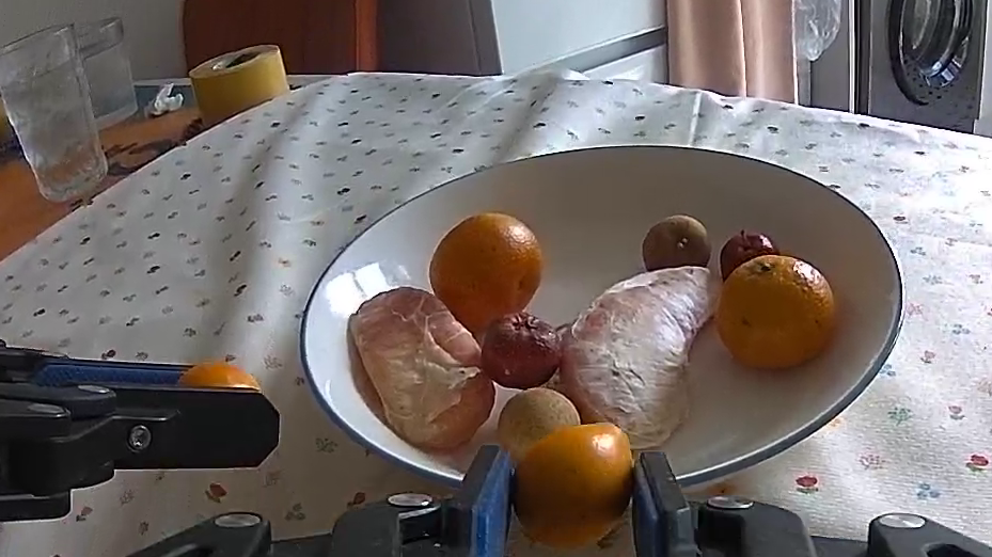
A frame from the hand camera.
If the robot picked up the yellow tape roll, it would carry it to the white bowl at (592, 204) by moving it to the right in the frame.
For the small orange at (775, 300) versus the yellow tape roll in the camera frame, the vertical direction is down.
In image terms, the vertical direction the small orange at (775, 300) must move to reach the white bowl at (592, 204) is up.
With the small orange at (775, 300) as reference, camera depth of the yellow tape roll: farther.
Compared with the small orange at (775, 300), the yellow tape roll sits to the left in the photo.
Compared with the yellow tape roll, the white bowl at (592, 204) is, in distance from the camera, closer.
